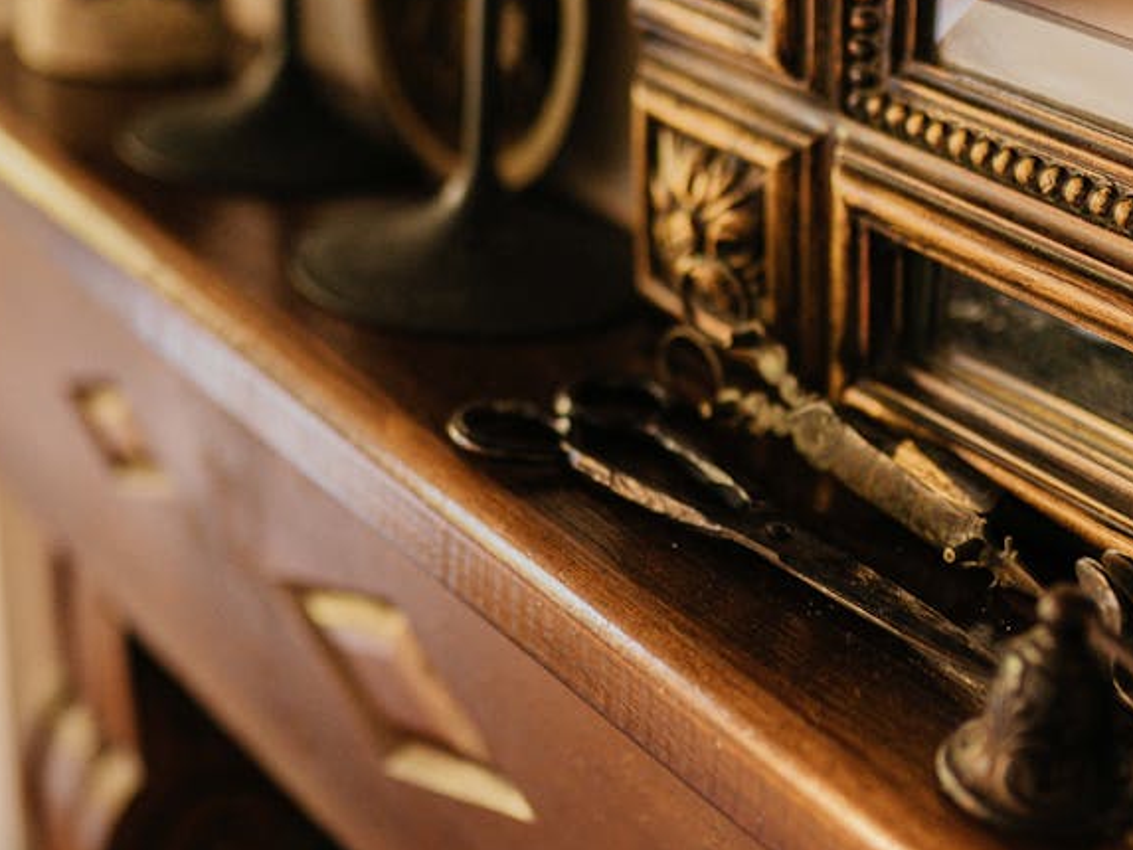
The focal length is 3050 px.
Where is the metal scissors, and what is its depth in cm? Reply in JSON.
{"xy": [706, 501], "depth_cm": 70.9}
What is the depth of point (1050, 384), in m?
0.698
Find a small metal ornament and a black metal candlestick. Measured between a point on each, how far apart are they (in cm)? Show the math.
Small metal ornament: pixel (1045, 732), depth ≈ 59.9 cm
Black metal candlestick: pixel (473, 216), depth ≈ 83.4 cm
Offset in the image plane ≈ 17.5 cm
Depth offset = 83.4 − 59.9 = 23.5 cm
Total distance = √(offset in the image plane² + depth offset²) = √(17.5² + 23.5²) = 29.3 cm
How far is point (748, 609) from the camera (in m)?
0.674
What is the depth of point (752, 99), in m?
0.754
